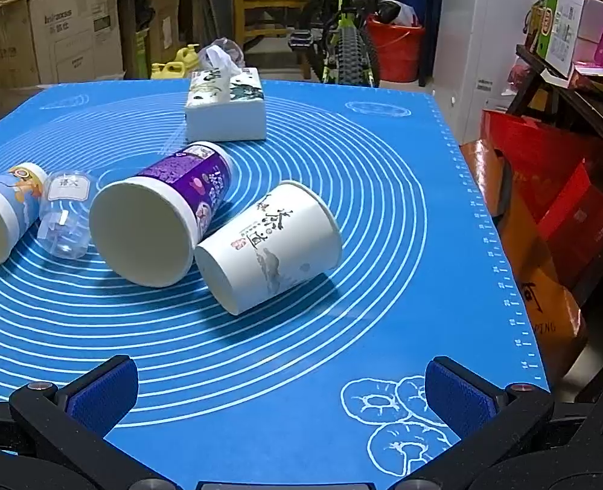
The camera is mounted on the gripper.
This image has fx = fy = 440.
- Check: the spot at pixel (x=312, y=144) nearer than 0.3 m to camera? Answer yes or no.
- No.
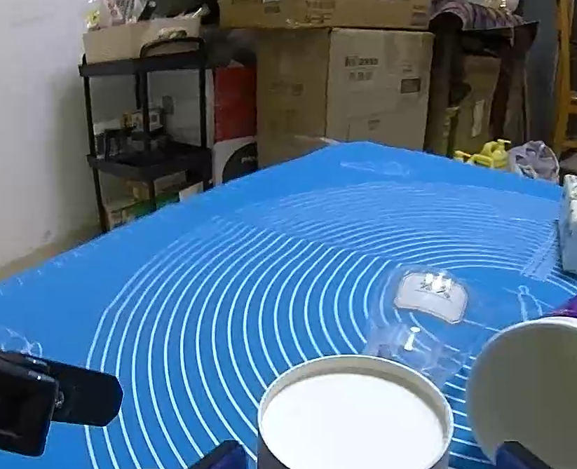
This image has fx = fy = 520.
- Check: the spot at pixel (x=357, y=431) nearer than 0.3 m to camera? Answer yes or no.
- Yes.
